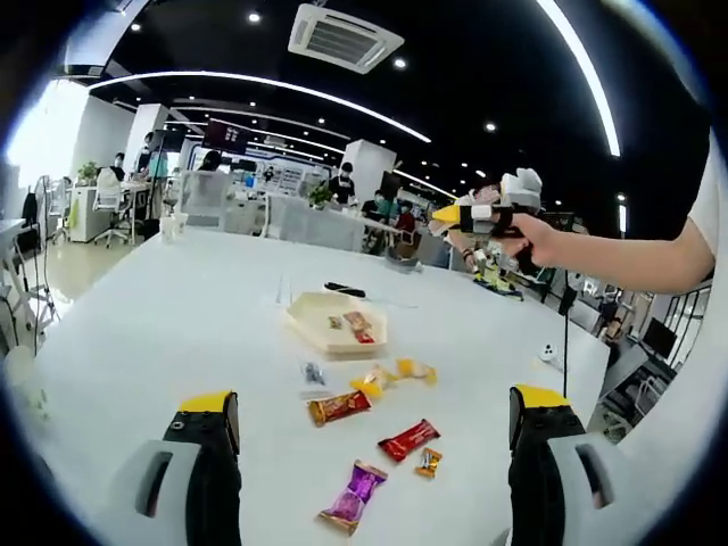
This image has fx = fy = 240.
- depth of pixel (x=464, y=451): 256 millimetres.
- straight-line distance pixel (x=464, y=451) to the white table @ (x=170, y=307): 560 millimetres.
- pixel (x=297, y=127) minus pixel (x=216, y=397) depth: 5086 millimetres.
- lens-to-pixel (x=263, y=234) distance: 2055 millimetres.
